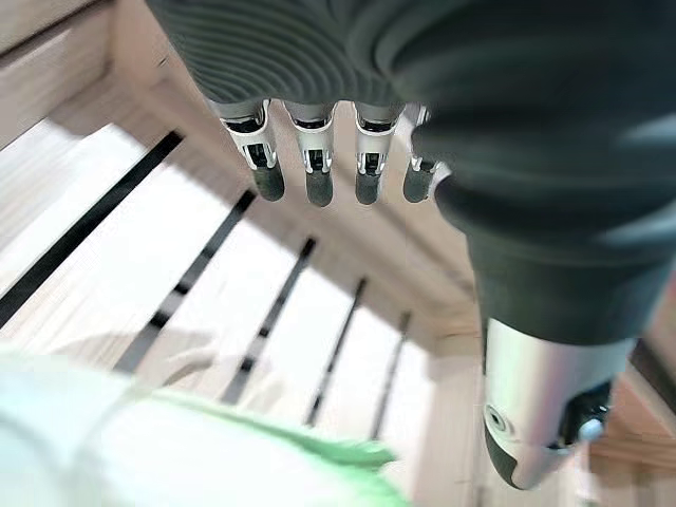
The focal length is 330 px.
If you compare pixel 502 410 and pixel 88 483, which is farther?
pixel 88 483

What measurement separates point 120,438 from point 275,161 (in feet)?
0.650

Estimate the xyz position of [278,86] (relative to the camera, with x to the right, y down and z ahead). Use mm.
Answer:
(-17, -46, 82)

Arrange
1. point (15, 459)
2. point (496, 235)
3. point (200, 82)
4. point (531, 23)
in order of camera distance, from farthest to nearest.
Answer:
point (15, 459), point (200, 82), point (496, 235), point (531, 23)

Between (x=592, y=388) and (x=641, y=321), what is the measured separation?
0.018m

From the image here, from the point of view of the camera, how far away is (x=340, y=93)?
8.1 cm

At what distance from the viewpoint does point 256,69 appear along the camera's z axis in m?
0.076

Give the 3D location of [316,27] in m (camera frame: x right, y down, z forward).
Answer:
(-0.005, -0.046, 0.061)

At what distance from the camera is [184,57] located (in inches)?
3.13

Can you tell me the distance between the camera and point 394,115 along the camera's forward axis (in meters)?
0.134

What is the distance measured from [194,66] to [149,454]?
230 millimetres

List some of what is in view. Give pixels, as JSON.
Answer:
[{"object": "cabbage", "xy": [210, 454]}]

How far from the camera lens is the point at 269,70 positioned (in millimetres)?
76

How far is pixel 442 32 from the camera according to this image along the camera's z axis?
1.92 inches

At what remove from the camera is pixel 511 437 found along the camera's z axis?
0.087 metres

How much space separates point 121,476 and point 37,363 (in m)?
0.086

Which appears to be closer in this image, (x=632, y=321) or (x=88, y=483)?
(x=632, y=321)

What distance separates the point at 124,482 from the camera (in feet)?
0.651
